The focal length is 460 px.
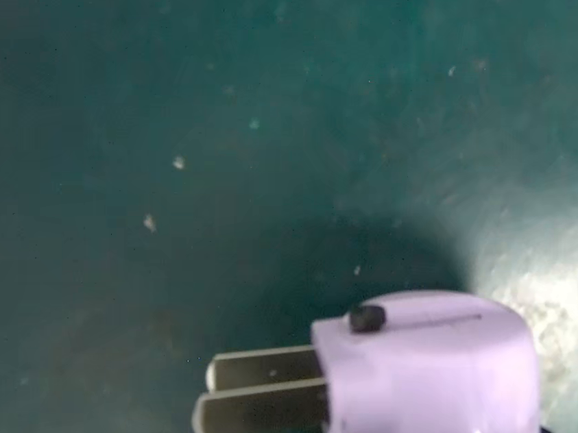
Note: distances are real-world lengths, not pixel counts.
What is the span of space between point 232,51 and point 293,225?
32 millimetres

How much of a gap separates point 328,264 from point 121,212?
39 millimetres

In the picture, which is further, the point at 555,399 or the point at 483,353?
the point at 555,399

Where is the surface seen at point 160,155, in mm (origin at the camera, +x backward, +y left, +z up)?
(-95, 22, 11)

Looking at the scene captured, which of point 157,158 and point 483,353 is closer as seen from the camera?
point 483,353

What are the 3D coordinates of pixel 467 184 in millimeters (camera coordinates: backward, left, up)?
(-88, -36, 6)

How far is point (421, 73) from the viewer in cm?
8.6

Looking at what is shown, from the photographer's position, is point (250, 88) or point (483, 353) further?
point (250, 88)

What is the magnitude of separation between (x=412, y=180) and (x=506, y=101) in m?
0.024

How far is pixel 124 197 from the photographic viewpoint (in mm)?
97

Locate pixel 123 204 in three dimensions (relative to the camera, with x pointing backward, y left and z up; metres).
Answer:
(-0.097, 0.028, 0.002)

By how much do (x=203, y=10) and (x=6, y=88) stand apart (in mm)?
35

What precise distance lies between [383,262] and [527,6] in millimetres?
56

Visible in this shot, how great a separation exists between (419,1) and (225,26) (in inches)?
1.42

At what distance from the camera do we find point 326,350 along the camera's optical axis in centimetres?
7.7

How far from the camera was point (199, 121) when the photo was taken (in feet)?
0.305

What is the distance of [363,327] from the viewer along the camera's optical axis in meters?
0.077

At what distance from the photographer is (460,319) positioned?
2.95 inches

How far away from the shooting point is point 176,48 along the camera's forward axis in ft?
0.300

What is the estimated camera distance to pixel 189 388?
101 millimetres

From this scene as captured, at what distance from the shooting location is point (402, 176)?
8.9cm
